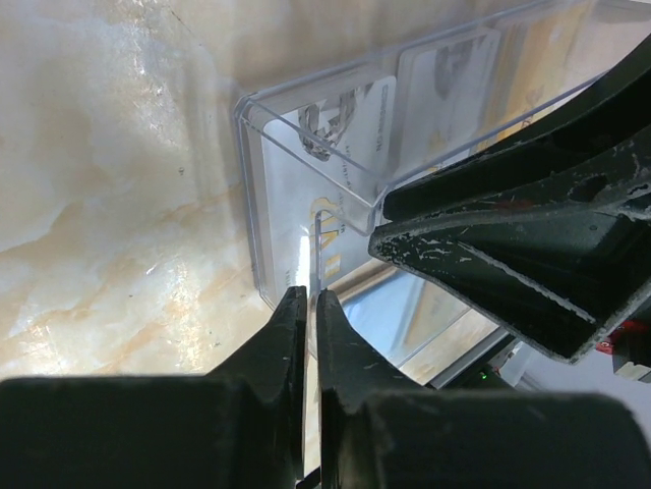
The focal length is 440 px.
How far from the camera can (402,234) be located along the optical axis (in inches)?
6.18

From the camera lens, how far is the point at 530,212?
0.124 m

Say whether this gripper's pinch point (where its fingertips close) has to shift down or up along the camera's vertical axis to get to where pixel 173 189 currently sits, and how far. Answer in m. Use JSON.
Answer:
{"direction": "up", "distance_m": 0.036}

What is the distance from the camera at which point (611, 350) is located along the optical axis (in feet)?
0.483

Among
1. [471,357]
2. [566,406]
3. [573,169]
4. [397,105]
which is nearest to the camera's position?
[566,406]

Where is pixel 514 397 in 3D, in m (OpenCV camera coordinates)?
(0.014, 0.011, 0.033)

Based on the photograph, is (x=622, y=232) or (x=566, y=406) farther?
(x=622, y=232)

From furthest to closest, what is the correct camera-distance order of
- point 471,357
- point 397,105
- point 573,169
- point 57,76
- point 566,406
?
point 471,357
point 397,105
point 573,169
point 57,76
point 566,406

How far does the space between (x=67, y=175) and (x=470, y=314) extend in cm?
38.7

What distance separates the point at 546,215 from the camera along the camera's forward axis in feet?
0.395

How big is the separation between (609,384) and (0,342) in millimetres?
869

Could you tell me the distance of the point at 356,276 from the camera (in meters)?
0.231

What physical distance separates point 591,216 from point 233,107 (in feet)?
0.359

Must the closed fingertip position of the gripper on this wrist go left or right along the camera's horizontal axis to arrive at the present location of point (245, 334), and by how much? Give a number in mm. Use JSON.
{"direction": "left", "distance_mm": 32}

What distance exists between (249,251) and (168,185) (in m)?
0.049

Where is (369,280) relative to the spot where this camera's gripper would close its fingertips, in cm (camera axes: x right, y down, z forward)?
(2.9, 0.1, 9.4)

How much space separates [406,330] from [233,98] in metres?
0.224

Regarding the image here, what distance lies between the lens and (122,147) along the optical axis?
0.387 ft

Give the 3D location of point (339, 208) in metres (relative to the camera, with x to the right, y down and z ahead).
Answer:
(0.005, -0.015, 0.179)

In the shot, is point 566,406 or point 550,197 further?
point 550,197

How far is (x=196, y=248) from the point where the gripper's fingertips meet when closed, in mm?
45

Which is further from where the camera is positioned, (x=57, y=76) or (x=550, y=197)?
(x=550, y=197)

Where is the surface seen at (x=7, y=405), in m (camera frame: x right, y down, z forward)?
(-0.024, 0.012, 0.031)

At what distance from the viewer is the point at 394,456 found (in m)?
0.032

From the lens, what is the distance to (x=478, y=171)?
15.8 centimetres

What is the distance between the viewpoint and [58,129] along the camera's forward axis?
0.344ft
